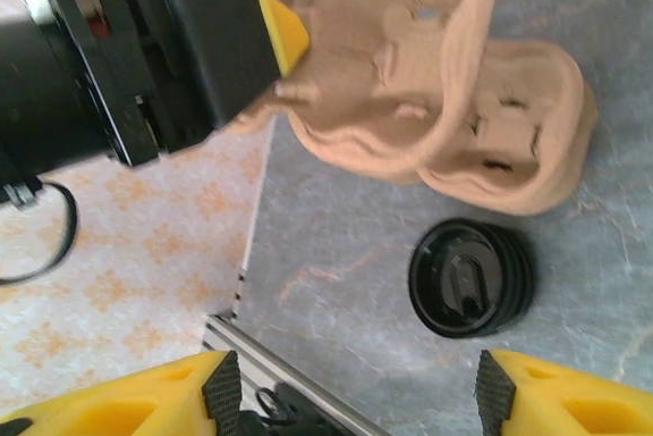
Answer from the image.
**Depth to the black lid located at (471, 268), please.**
34.0 centimetres.

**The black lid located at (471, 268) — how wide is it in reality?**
9.3 centimetres.

